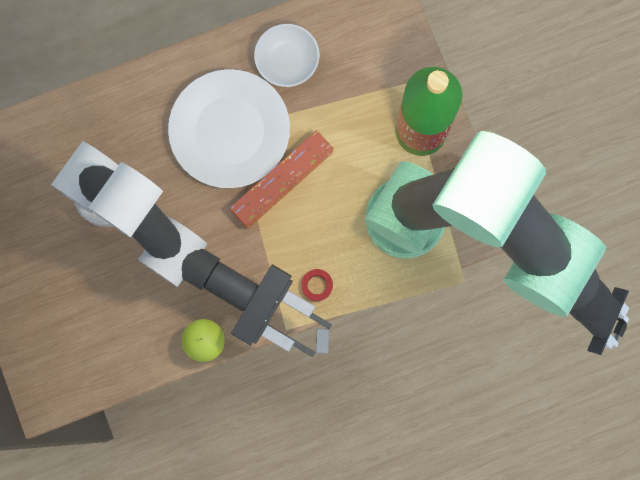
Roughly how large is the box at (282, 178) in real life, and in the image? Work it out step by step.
Actual size ~ 19.7 cm
Endpoints: (238, 219), (325, 140)
Size in pixels = sqrt((325 - 238)**2 + (219 - 140)**2) = 118 px
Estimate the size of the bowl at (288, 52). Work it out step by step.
Actual size ~ 10.7 cm
Endpoints: (264, 77), (309, 33)
Size in pixels = sqrt((309 - 264)**2 + (77 - 33)**2) = 63 px
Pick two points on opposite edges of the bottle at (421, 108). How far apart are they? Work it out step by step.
Actual size ~ 8.1 cm
Endpoints: (402, 102), (453, 120)
Size in pixels = sqrt((453 - 402)**2 + (120 - 102)**2) = 54 px
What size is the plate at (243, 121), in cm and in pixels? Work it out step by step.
Actual size ~ 20.2 cm
Endpoints: (175, 155), (282, 102)
Size in pixels = sqrt((282 - 175)**2 + (155 - 102)**2) = 119 px
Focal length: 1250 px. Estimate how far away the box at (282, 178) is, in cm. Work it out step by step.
Distance from the camera = focal length * actual size / size in pixels = 1250 * 19.7 / 118 = 208.7 cm
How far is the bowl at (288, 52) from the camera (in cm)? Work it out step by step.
Distance from the camera = focal length * actual size / size in pixels = 1250 * 10.7 / 63 = 212.3 cm
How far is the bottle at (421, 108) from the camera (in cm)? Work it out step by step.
Distance from the camera = focal length * actual size / size in pixels = 1250 * 8.1 / 54 = 187.5 cm
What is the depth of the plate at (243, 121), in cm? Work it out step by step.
Distance from the camera = focal length * actual size / size in pixels = 1250 * 20.2 / 119 = 212.2 cm
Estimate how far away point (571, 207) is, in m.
2.957
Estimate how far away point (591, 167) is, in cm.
297.1
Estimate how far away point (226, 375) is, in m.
2.900
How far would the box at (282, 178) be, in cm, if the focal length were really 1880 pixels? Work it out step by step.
Distance from the camera = focal length * actual size / size in pixels = 1880 * 19.7 / 118 = 313.9 cm
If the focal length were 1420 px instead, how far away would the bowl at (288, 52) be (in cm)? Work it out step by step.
Distance from the camera = focal length * actual size / size in pixels = 1420 * 10.7 / 63 = 241.2 cm
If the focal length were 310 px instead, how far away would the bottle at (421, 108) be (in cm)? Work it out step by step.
Distance from the camera = focal length * actual size / size in pixels = 310 * 8.1 / 54 = 46.5 cm
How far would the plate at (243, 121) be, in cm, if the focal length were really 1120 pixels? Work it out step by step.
Distance from the camera = focal length * actual size / size in pixels = 1120 * 20.2 / 119 = 190.1 cm
